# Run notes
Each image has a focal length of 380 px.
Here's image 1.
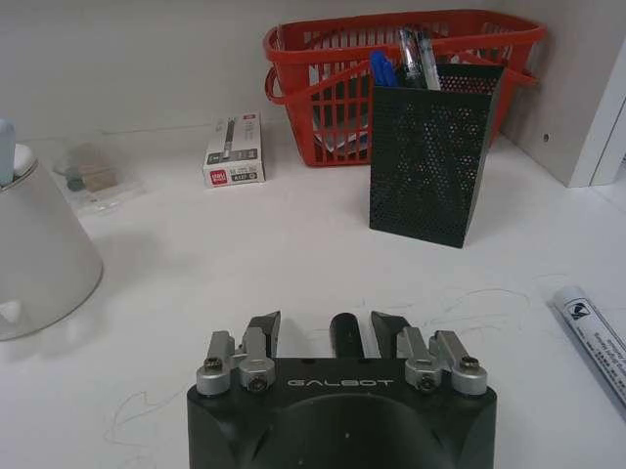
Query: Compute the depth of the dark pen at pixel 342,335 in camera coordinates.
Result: Around 0.202 m
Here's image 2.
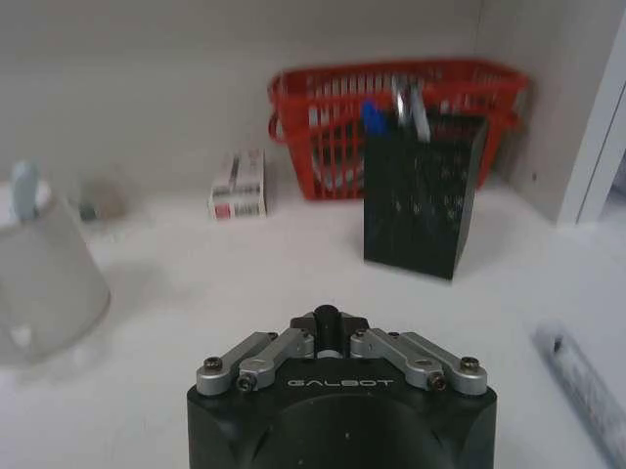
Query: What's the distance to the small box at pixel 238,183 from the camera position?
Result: Around 0.419 m
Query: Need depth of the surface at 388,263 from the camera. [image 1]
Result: Around 0.269 m
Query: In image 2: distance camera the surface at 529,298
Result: Around 0.270 m
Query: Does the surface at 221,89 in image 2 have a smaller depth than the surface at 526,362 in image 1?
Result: No
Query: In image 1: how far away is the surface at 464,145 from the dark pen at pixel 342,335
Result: Around 0.138 m
